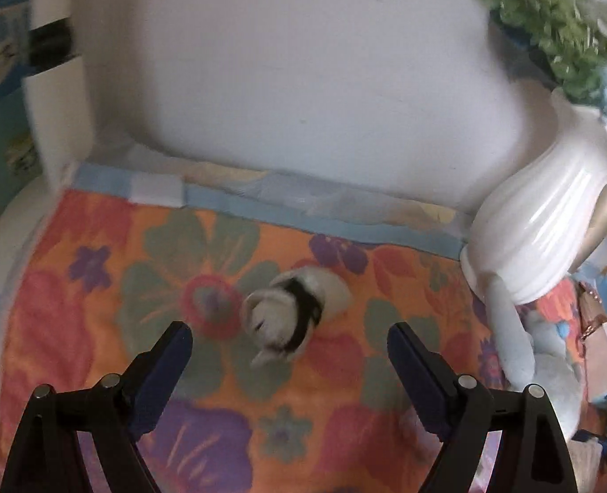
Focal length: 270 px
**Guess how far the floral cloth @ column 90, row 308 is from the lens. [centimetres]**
10.1

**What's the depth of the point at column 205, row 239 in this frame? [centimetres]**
14.8

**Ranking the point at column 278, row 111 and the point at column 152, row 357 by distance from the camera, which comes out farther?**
point at column 278, row 111

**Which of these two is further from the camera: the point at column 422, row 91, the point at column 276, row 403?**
point at column 422, row 91

